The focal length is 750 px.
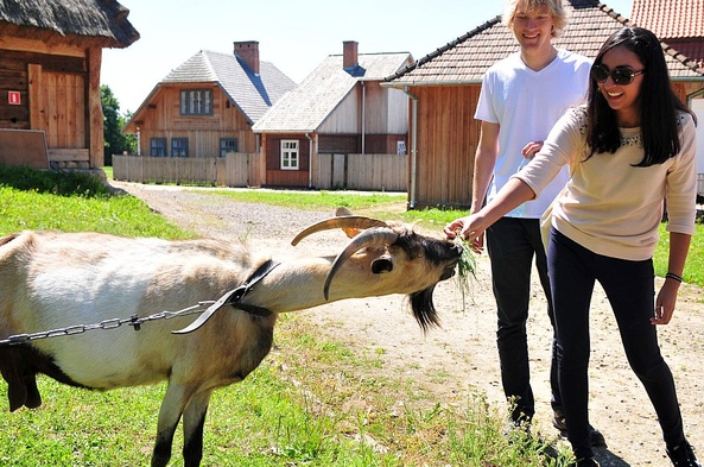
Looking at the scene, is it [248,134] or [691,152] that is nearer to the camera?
[691,152]

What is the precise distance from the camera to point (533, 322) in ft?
24.7

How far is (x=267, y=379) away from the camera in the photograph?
17.9 ft

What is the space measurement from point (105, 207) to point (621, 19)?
13.1 m

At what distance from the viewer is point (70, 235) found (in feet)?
13.2

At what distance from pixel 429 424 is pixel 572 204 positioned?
67.6 inches

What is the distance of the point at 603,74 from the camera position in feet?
11.3

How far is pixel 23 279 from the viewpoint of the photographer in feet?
12.1

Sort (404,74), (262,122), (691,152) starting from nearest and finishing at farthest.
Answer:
(691,152)
(404,74)
(262,122)

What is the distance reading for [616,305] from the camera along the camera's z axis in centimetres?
376

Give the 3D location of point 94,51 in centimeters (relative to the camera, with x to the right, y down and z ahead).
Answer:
(-568, -401, 1664)

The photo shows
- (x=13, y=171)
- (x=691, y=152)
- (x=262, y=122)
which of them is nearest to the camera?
(x=691, y=152)

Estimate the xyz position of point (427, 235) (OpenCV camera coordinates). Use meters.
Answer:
(0.38, 0.01, 3.71)

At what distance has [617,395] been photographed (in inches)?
212

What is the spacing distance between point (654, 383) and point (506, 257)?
1.05 metres

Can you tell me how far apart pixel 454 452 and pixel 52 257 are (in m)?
2.35

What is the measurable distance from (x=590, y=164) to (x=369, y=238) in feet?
3.82

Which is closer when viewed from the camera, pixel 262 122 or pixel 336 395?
pixel 336 395

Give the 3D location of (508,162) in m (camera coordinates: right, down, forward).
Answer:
(0.91, -0.42, 4.35)

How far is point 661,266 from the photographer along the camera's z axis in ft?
32.0

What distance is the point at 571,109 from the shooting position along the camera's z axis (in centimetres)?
373

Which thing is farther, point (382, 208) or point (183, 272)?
point (382, 208)

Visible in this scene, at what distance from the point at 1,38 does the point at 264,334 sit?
1420cm
